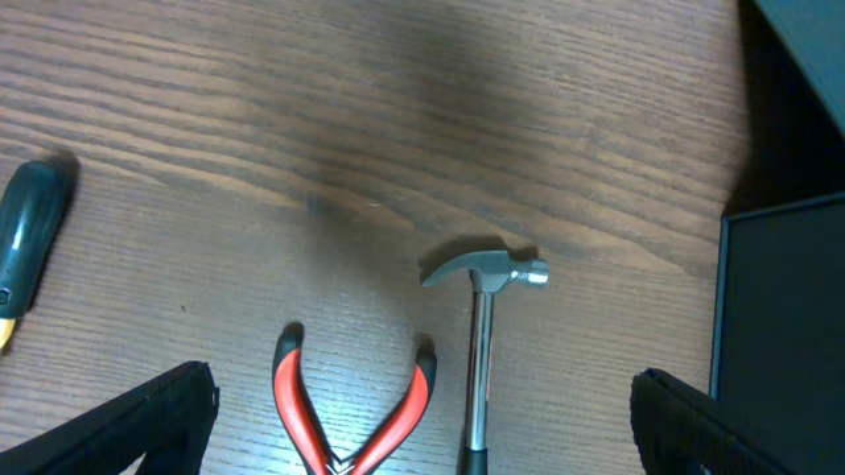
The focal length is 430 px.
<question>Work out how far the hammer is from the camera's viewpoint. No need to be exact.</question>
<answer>228 millimeters</answer>
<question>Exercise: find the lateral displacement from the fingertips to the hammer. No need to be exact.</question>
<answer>39 millimeters right</answer>
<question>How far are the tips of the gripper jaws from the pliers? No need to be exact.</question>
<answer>141 millimeters</answer>
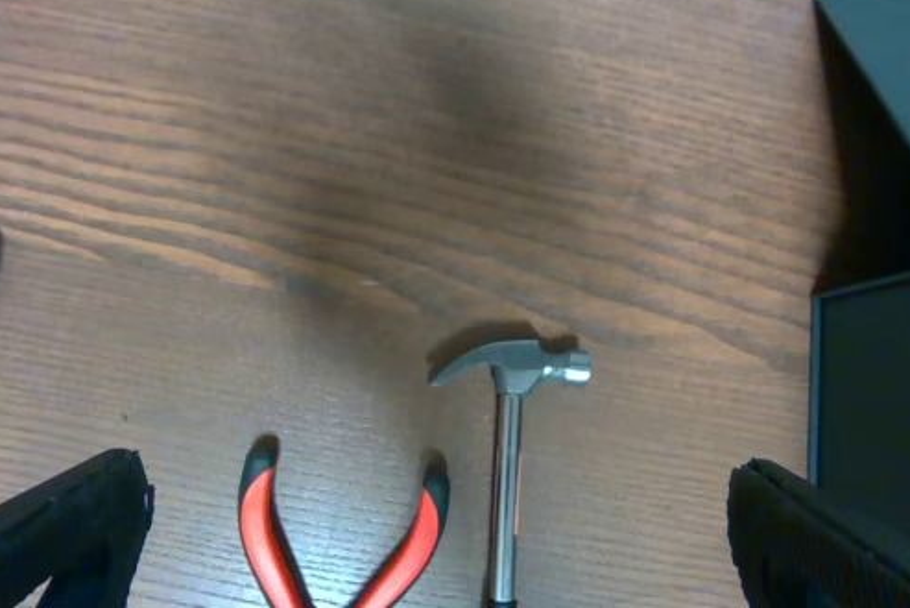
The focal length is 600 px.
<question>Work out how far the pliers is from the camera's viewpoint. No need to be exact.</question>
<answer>227 millimeters</answer>
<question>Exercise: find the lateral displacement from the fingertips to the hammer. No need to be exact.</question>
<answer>36 millimeters right</answer>
